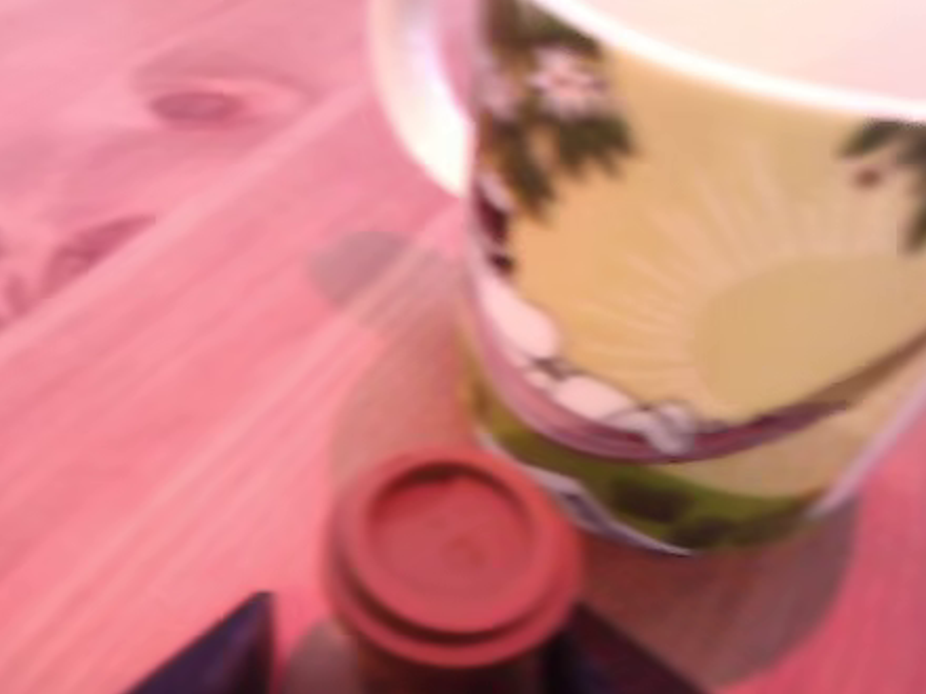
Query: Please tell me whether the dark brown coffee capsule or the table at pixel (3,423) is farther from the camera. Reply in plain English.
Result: Checking the dark brown coffee capsule against the table, the farther from the camera turns out to be the table.
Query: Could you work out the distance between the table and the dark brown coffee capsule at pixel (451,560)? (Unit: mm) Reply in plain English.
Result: Measured in 3D, the distance from the table to the dark brown coffee capsule is 87 mm.
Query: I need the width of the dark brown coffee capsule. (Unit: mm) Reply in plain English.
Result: The width of the dark brown coffee capsule is 31 mm.
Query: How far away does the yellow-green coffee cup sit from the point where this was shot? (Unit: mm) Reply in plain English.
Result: The photo places the yellow-green coffee cup at a depth of 110 mm.
